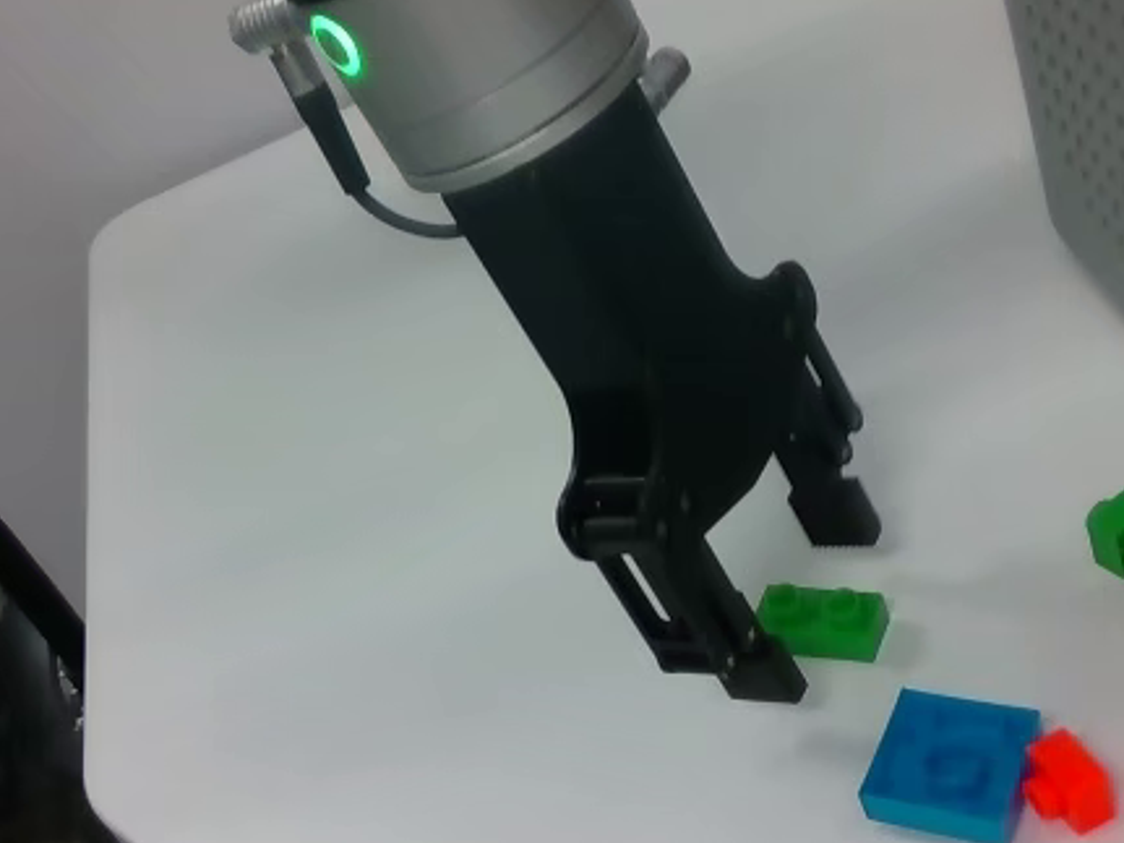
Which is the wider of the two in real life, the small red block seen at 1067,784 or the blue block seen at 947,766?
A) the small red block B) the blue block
B) the blue block
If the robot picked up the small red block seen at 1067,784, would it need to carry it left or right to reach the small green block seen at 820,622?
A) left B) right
A) left
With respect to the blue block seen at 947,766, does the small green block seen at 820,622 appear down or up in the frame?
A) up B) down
A) up
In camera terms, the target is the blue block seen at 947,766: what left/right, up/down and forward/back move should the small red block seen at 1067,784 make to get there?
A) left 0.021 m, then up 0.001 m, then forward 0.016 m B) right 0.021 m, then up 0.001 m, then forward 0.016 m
A) left 0.021 m, then up 0.001 m, then forward 0.016 m
